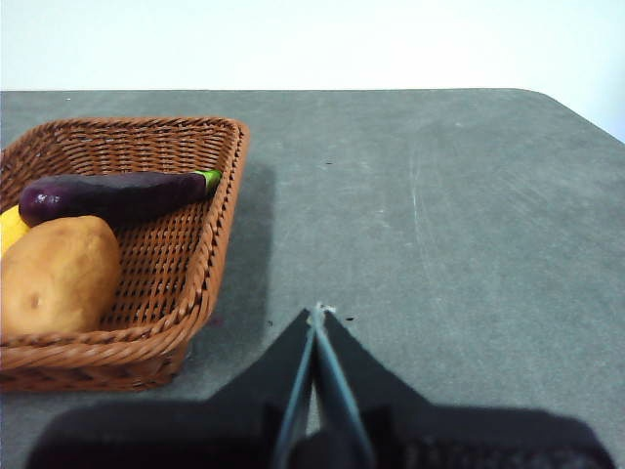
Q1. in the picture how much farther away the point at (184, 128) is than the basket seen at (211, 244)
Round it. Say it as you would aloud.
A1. sixteen centimetres

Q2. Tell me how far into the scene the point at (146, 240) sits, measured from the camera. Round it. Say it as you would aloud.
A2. thirty-four centimetres

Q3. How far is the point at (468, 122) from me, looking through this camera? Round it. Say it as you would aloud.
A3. sixty-one centimetres

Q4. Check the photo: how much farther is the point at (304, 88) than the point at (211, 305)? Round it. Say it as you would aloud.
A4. fifty centimetres

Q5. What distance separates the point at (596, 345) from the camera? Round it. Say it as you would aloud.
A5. twenty-eight centimetres

